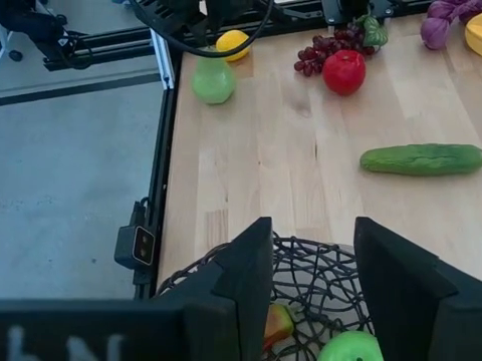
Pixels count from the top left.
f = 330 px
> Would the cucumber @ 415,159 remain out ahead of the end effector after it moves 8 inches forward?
Yes
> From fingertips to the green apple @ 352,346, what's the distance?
The gap is 9.5 inches.
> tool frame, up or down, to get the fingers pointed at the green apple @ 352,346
Shift down.
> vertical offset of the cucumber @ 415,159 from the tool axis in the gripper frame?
You'd move 2.9 inches down.
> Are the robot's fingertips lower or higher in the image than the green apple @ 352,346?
The robot's fingertips are higher in the image.
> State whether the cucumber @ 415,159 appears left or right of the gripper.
It's right for the cucumber @ 415,159.
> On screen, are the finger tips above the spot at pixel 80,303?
Yes.
